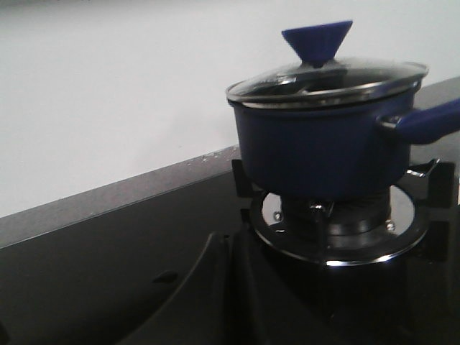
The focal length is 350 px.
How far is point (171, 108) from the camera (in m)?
0.55
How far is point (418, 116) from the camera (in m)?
0.25
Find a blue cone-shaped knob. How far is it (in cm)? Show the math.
Location: (316, 41)
Opposite edges: (316, 25), (322, 65)
Size in pixels = sqrt((322 - 316)^2 + (65 - 25)^2) = 40 px
Physical size ≈ 3.5 cm
Depth = focal length * physical size / size in pixels = 350 * 3.5 / 40 = 30.6 cm
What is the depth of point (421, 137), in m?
0.24
